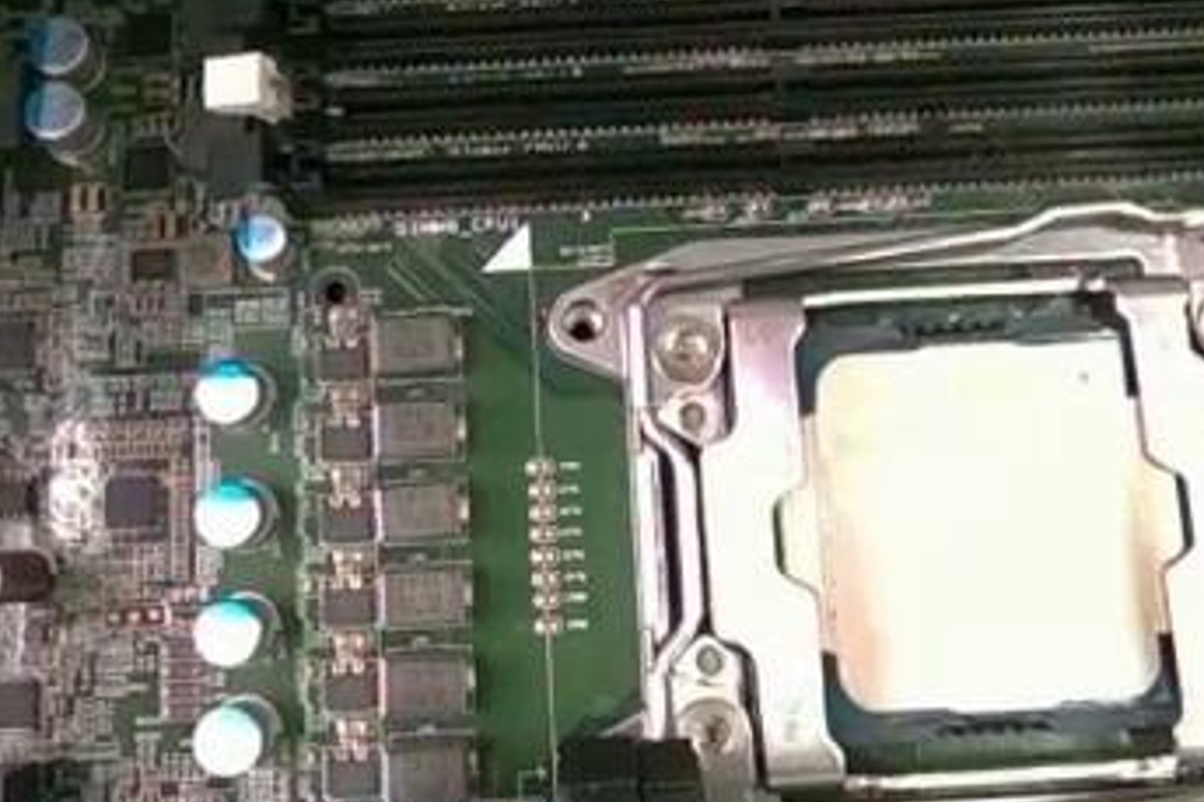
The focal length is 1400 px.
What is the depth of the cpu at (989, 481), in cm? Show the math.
Actual size ≈ 4.4 cm
Opposite edges: (982, 343), (1003, 713)
Size in pixels = √((1003 − 982)² + (713 − 343)²) = 371 px
Distance from the camera = focal length × actual size ÷ size in pixels = 1400 × 4.4 ÷ 371 = 16.6 cm
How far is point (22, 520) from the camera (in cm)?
17.6
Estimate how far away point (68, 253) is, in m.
0.183
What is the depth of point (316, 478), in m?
0.176
